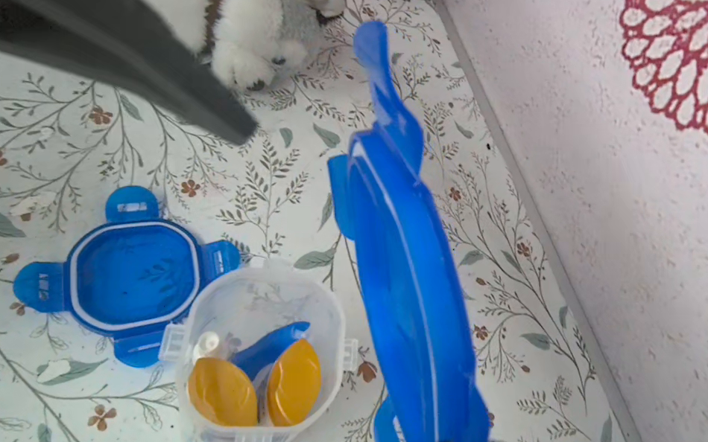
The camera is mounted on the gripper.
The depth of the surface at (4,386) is 36 centimeters.
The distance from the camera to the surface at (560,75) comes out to 53 centimeters.
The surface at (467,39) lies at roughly 68 centimeters from the camera.
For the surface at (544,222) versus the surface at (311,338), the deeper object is the surface at (544,222).
